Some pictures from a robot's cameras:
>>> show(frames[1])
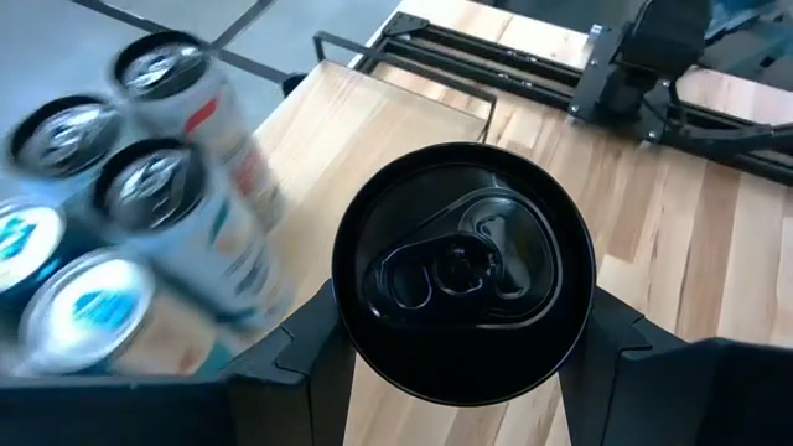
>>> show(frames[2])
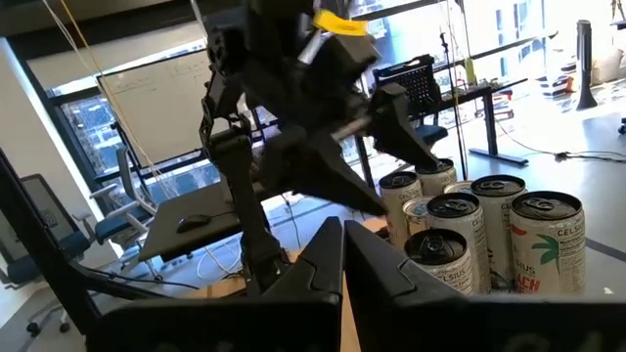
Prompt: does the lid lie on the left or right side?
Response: right

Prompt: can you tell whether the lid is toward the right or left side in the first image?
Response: left

